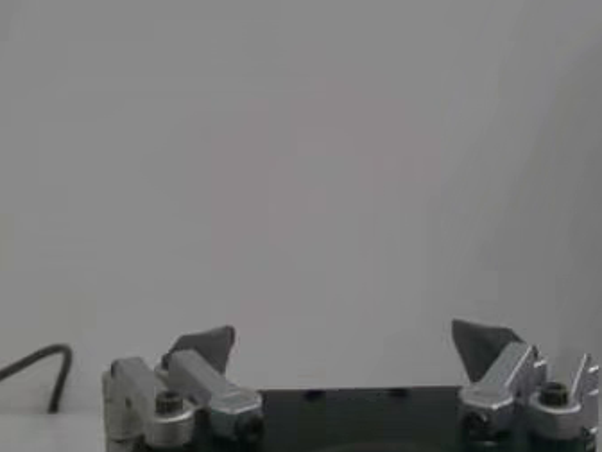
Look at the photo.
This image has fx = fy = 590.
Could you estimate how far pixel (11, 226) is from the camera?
509 mm
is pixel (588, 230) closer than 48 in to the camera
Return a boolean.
true
